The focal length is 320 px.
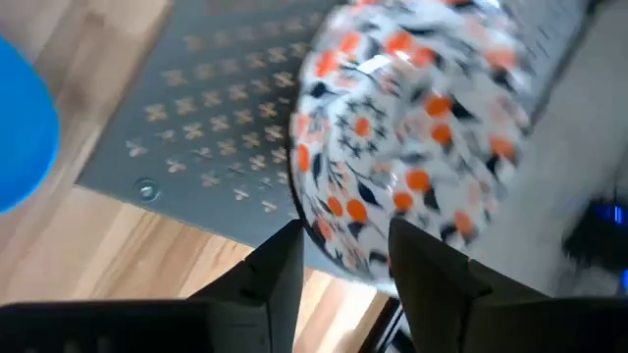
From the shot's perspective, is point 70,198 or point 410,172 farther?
point 70,198

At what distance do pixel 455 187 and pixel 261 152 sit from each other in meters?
0.096

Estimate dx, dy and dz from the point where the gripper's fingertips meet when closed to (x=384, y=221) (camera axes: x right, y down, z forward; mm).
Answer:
(21, 3, 48)

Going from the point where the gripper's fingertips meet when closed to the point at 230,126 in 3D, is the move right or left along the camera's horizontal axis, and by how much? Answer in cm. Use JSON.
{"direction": "left", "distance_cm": 5.1}

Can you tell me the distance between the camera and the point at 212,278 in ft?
0.982

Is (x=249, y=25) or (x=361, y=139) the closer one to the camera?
(x=249, y=25)

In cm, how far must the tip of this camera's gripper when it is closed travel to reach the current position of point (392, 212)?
5.7

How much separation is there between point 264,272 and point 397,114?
118mm

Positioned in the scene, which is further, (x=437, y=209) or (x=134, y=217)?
(x=134, y=217)

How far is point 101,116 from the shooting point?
0.761ft

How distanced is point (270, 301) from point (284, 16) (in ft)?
0.414

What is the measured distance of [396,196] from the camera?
163mm

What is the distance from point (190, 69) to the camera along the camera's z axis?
0.130 meters

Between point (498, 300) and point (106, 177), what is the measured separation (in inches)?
5.41

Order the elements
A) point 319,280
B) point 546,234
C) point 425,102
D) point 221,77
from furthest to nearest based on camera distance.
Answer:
point 546,234, point 319,280, point 425,102, point 221,77

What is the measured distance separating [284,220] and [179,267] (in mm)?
171

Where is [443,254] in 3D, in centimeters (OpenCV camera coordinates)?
(3.0, 1.9, 7.7)

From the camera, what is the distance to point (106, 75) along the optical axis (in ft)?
0.748

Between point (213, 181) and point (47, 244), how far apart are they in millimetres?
187

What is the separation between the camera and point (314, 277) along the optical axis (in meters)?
0.351

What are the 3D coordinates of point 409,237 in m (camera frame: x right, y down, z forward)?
(0.025, 0.017, 0.088)

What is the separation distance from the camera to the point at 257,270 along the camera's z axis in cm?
6.9

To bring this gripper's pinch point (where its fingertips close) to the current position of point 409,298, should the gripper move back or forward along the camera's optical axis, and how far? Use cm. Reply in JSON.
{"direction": "back", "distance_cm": 2.3}

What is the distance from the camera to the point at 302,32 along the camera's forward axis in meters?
0.147

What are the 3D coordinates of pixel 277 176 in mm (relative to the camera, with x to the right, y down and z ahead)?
(-21, -1, 157)

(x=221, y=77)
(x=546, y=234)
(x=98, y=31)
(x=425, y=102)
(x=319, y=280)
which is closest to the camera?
(x=221, y=77)

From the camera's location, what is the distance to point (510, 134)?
5.63 inches
